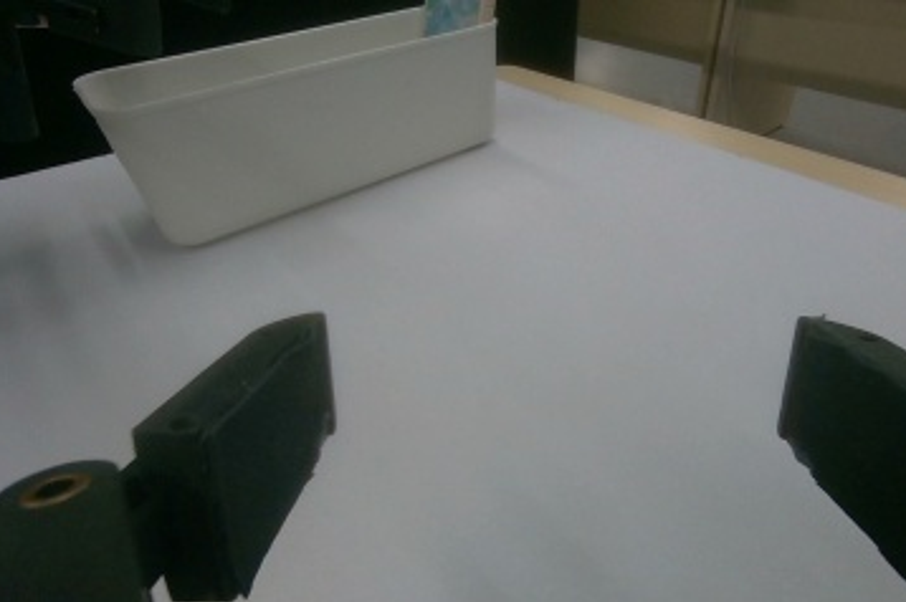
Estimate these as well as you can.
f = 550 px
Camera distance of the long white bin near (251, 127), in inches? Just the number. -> 13.4
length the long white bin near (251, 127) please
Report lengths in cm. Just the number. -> 25.8
